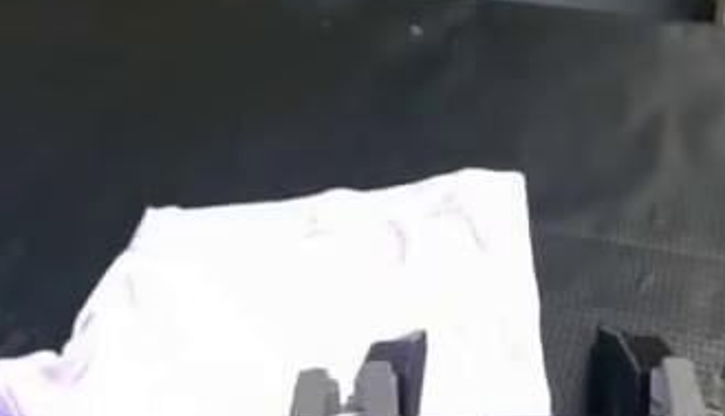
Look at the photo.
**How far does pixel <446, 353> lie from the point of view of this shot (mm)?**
239

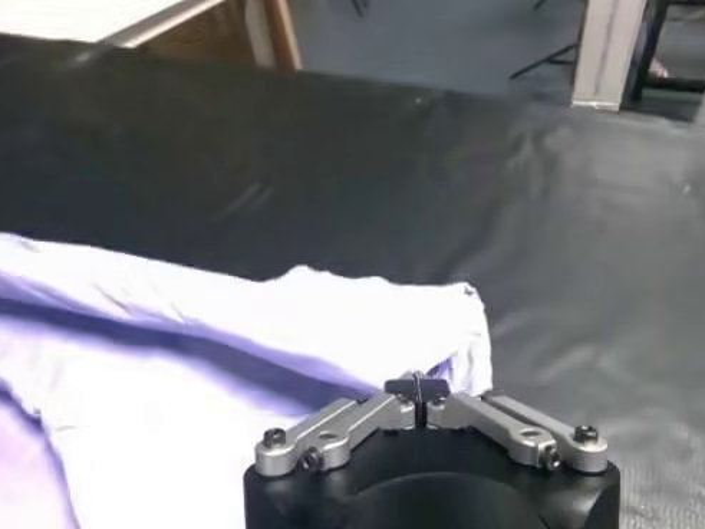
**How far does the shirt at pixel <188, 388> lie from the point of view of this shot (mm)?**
302

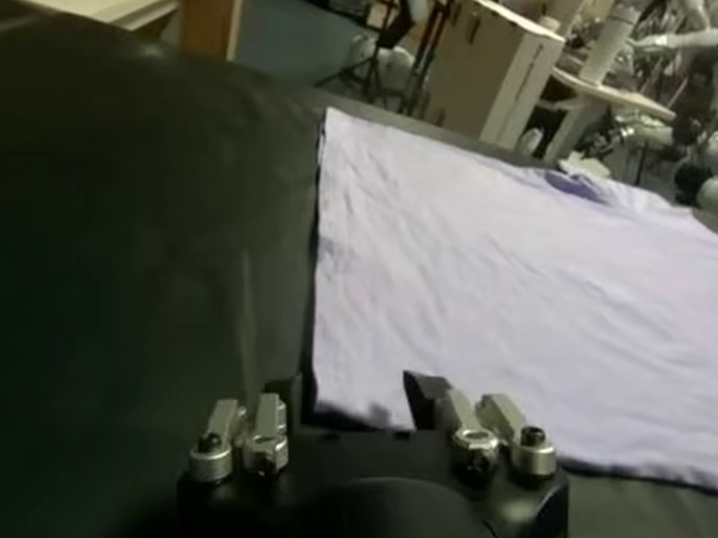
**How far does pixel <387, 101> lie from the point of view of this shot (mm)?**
3515

